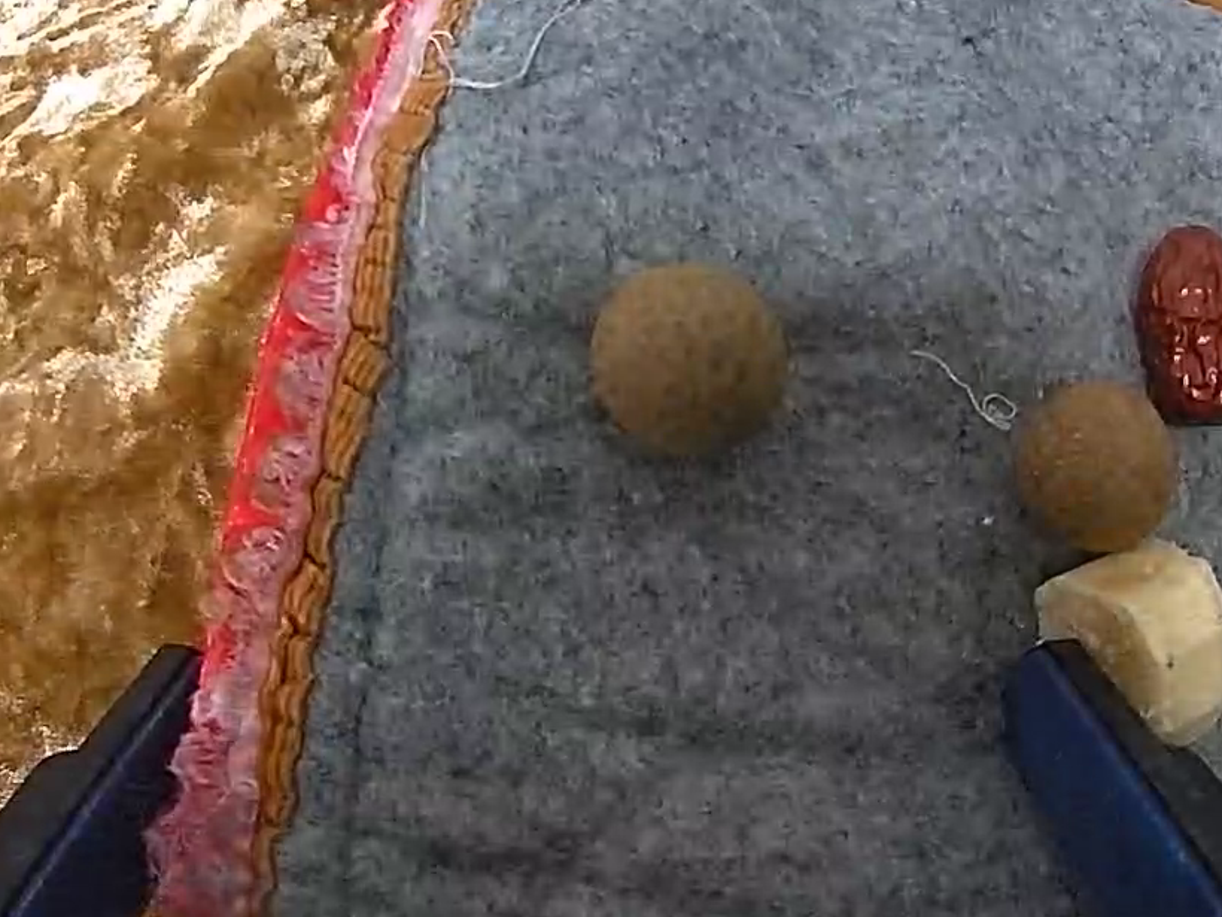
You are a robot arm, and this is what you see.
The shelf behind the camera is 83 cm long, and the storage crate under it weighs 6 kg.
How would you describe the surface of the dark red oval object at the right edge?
Wrinkled and glossy

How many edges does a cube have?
12

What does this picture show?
Two round brown objects, a wrinkled dark red oval item and a pale chunky piece lie on a grey felt surface beside shiny golden fabric, with gripper fingers at the lower corners.

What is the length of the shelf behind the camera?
83 cm

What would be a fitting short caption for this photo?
Small objects on grey felt

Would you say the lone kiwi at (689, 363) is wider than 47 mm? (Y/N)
N

